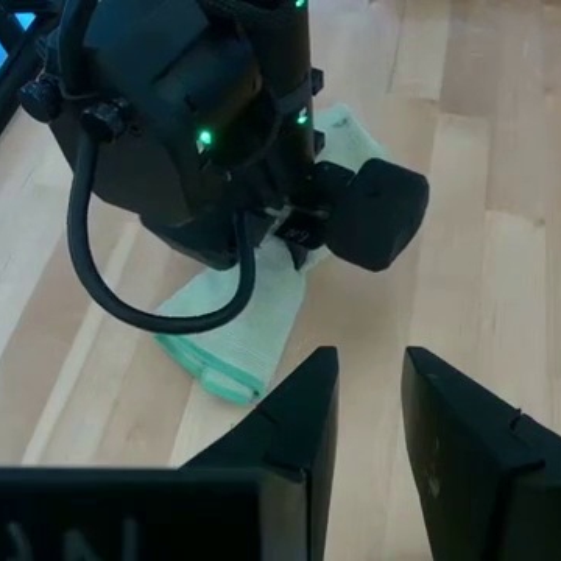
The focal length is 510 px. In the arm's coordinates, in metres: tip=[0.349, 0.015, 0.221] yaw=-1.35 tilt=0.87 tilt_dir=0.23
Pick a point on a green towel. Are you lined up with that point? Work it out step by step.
Green towel: pixel (229, 356)
Where the gripper would land if lowered straight down: (346, 505)
Offset right in the image ≈ -0.074 m
Offset up in the image ≈ 0.086 m
Image right, in the arm's axes = (cos(yaw), sin(yaw)) = (cos(-1.35), sin(-1.35)) = (0.219, -0.976)
Image up, in the arm's axes = (-sin(yaw), cos(yaw)) = (0.976, 0.219)
Move = offset right * image right + offset up * image up = -0.074 * (0.219, -0.976) + 0.086 * (0.976, 0.219) = (0.068, 0.091) m
Target = tip + move = (0.349, 0.015) + (0.068, 0.091) = (0.417, 0.106) m
Length of the move = sqrt(0.068^2 + 0.091^2) = 0.114 m
Lined up (within 0.02 m)? 0.114 >= 0.02, so no
